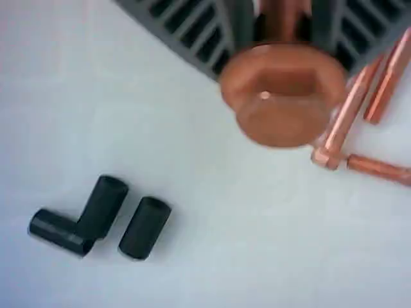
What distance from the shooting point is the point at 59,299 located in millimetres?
272

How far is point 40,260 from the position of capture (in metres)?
0.275

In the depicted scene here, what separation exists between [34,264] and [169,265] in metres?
0.127

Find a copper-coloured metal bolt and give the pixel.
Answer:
[282, 96]

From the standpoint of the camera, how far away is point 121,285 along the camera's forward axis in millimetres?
278

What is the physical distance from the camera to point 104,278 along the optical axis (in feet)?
0.914

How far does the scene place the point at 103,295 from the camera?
0.275 m

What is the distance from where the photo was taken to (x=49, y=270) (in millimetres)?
275

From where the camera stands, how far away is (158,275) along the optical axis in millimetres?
281

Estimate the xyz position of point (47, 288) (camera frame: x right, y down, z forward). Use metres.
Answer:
(-0.147, 0.127, 0.272)

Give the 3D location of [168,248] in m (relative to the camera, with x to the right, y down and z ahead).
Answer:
(-0.036, 0.092, 0.283)

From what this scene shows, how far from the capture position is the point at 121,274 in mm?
280
